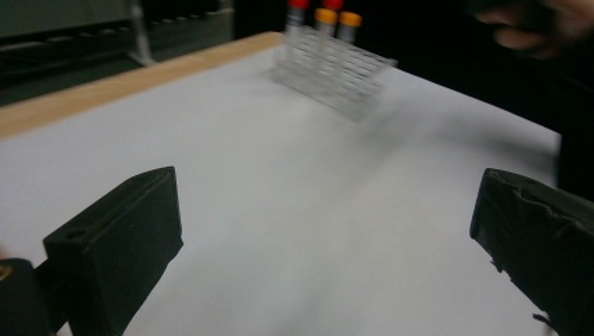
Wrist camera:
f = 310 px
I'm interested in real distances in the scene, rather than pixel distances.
line length the spot at pixel column 471, row 122 to the spot at pixel column 413, row 284: 0.330 m
line length the spot at pixel column 381, row 168 to the spot at pixel column 177, row 286: 0.248 m
line length the spot at pixel column 371, row 174 to the spot at pixel column 130, row 205: 0.309 m
depth reading for the spot at pixel column 371, row 174: 0.350 m
sensor-to-spot at pixel column 177, row 286 distance: 0.225 m
distance camera to the spot at pixel column 413, row 284: 0.253 m
